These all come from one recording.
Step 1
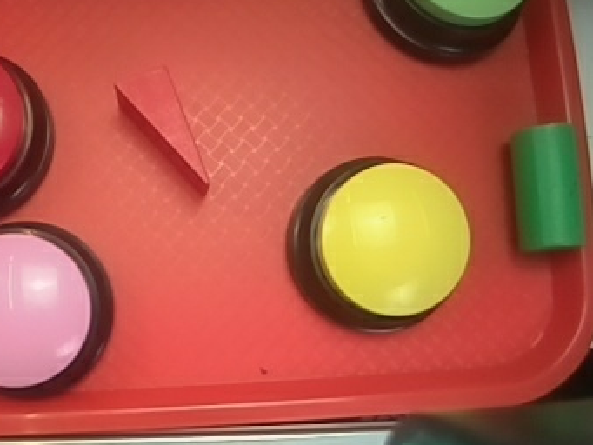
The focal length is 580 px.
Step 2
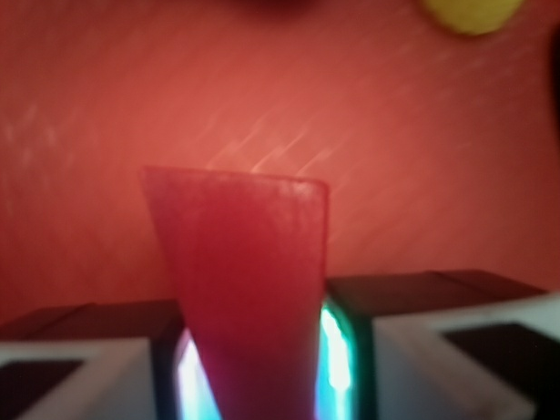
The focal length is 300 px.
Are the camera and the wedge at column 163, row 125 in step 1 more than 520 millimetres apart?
no
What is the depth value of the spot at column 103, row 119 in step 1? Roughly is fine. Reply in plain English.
292 millimetres from the camera.
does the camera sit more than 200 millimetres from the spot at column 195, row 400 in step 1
yes
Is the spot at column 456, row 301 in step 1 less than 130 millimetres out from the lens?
no
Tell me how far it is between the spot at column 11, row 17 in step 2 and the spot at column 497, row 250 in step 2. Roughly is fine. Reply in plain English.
Just about 151 millimetres.
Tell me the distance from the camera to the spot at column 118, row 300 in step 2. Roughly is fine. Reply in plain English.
I'd say 71 millimetres.
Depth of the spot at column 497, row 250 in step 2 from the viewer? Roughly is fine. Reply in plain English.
It's roughly 85 millimetres from the lens.
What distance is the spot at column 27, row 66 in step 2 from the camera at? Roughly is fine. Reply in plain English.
Close to 69 millimetres.
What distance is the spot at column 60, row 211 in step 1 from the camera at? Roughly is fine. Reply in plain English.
279 millimetres, roughly.
